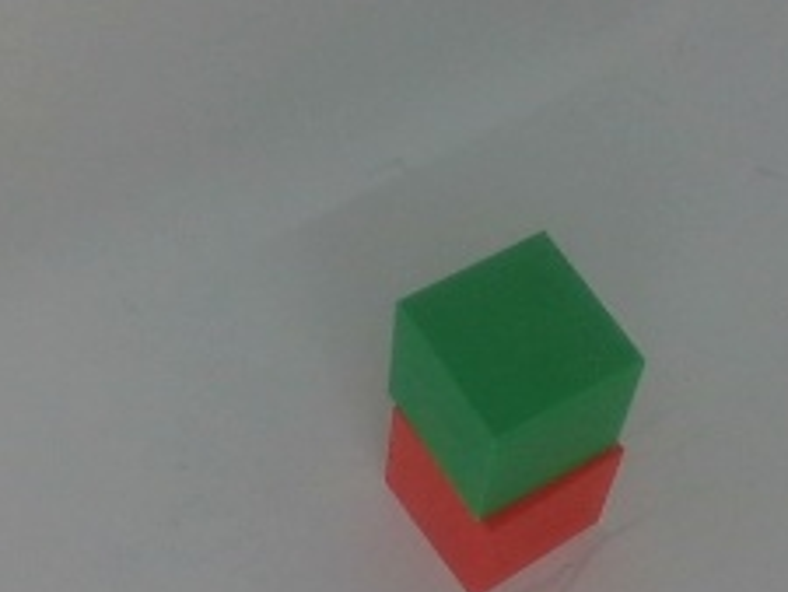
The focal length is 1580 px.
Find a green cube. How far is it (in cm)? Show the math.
Position in the image: (516, 369)
Opposite edges: (417, 434), (599, 309)
Size in pixels = sqrt((599 - 417)^2 + (434 - 309)^2) = 221 px
True size: about 6.4 cm
Distance = focal length * true size / size in pixels = 1580 * 6.4 / 221 = 45.8 cm
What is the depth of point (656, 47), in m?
0.631
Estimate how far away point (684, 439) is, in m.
0.534
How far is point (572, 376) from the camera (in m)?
0.417
